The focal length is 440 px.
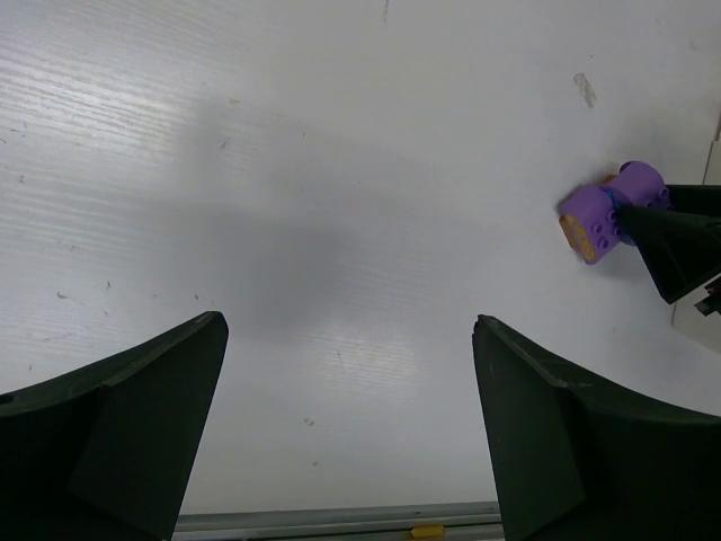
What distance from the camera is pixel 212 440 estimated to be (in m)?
0.317

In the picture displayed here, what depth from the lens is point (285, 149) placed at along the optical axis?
10.94 inches

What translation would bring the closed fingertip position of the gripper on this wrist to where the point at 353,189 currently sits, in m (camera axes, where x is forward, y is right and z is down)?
(0.151, 0.001, -0.074)

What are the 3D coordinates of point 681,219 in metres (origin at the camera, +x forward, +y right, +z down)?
(0.292, 0.214, -0.037)

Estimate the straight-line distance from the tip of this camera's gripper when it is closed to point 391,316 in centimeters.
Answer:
19.2

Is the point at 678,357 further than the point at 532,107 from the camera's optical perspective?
Yes

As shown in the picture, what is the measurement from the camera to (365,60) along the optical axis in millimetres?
279

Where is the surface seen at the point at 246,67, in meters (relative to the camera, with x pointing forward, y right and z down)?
(0.258, -0.067, -0.121)

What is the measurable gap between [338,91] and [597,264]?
27.8cm

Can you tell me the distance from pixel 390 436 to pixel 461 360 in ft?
0.288

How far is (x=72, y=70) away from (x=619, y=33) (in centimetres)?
37.5

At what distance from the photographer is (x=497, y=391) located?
0.118 m

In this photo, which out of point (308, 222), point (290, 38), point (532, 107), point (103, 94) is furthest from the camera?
point (532, 107)

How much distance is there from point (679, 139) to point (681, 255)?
155mm

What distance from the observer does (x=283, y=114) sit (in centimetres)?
27.2

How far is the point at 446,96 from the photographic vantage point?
304 millimetres

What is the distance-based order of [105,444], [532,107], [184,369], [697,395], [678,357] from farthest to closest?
1. [697,395]
2. [678,357]
3. [532,107]
4. [184,369]
5. [105,444]

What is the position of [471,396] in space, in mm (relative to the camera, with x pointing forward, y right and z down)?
(390, 98, 107)

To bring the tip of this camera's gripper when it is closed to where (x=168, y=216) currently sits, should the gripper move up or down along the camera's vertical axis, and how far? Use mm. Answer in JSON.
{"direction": "up", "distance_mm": 51}

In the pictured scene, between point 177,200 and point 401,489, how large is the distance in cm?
30.7

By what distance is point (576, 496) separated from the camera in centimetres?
7.3

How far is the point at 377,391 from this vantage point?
35.4 cm

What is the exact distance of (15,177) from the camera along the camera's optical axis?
0.235 meters

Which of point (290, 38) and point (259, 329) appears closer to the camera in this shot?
point (290, 38)

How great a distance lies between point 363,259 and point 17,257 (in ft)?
0.680

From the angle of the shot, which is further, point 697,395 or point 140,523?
point 697,395

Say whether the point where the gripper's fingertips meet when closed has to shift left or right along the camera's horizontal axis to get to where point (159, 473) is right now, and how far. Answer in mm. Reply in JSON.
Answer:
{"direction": "left", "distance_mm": 42}
